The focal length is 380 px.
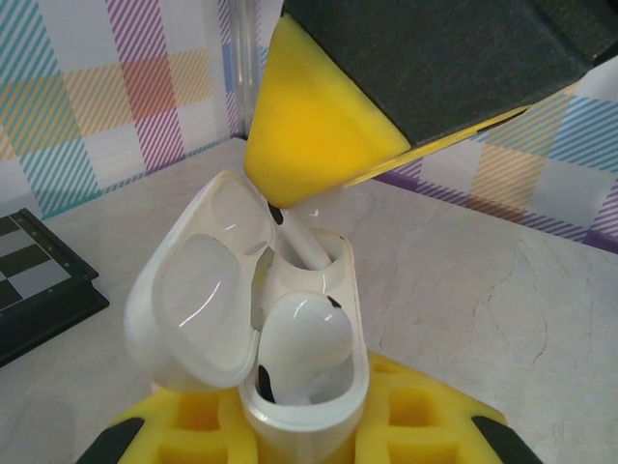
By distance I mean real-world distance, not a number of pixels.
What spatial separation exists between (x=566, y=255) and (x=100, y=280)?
1.845 feet

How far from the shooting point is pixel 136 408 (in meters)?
0.064

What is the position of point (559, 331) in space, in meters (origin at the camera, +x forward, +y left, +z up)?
(0.374, -0.255, -0.097)

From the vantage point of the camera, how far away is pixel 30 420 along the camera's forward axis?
285mm

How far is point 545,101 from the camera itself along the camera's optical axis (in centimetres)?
51.6

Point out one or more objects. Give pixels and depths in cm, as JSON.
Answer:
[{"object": "case", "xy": [293, 433], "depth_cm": 5.2}]

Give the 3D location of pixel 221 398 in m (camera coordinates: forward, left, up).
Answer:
(0.065, 0.014, -0.028)

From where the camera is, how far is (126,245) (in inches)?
18.44

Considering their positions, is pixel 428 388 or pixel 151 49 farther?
pixel 151 49

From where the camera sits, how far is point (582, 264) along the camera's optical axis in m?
0.465

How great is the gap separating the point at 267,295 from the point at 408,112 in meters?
0.043

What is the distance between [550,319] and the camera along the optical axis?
0.387 m

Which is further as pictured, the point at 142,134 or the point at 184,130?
the point at 184,130

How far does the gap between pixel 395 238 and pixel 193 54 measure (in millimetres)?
480

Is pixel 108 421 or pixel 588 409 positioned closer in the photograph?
pixel 108 421

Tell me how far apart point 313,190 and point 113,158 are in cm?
61.0

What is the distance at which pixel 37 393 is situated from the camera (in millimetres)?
302

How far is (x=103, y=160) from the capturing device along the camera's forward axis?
0.586 metres
